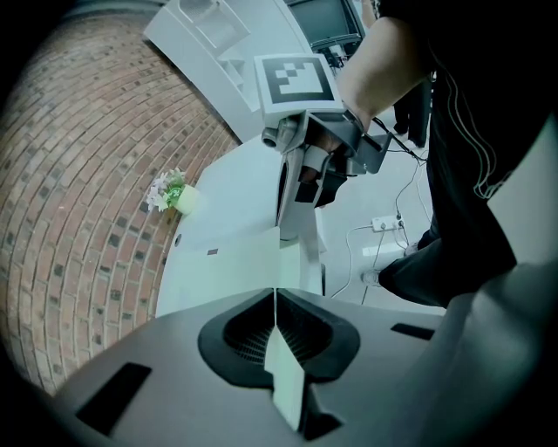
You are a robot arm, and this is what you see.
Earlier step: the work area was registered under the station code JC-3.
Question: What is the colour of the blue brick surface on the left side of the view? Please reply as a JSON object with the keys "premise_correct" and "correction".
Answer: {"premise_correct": false, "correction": "The brick surface is not blue; it is reddish-brown."}

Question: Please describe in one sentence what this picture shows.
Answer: A wide-angle view from a gripper shows a brick surface, white furniture, a potted plant with pale flowers, and a person in dark clothing beside a handheld device bearing a black-and-white square marker.

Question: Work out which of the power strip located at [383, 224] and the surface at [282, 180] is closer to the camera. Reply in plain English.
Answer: The surface at [282, 180] is the nearer one.

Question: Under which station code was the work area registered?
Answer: The work area was registered under the station code JC-3.

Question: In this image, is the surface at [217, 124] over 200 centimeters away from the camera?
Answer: No

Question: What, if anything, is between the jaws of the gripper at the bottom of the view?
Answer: A thin, pale sheet-like object

